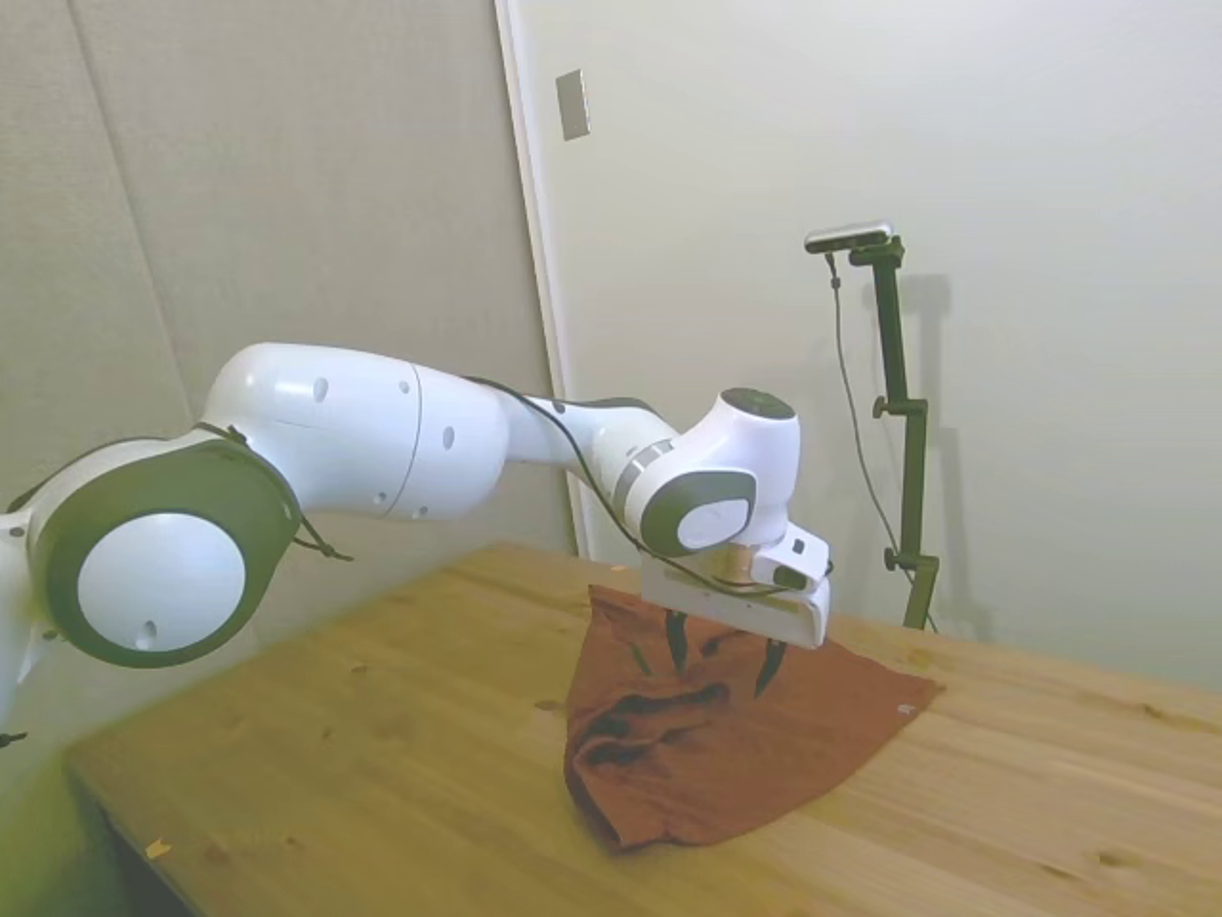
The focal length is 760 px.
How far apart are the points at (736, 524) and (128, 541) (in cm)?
44.3
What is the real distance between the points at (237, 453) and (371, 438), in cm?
7.7
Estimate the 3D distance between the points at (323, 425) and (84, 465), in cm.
12.3
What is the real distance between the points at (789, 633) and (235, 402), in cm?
54.4
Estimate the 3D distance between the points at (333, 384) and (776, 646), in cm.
52.0
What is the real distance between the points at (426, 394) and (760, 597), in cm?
41.4
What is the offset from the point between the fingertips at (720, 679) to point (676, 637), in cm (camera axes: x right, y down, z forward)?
-5.0, -5.1, -1.7
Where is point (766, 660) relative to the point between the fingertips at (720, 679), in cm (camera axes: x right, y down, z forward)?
4.0, -3.5, -5.3
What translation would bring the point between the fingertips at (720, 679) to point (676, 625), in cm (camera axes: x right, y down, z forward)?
-5.1, -6.5, -2.5
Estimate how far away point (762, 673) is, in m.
0.797
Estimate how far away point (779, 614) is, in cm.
74.5
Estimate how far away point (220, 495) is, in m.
0.380
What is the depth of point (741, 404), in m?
0.648
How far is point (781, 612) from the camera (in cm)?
74.3
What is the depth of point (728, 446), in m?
0.638
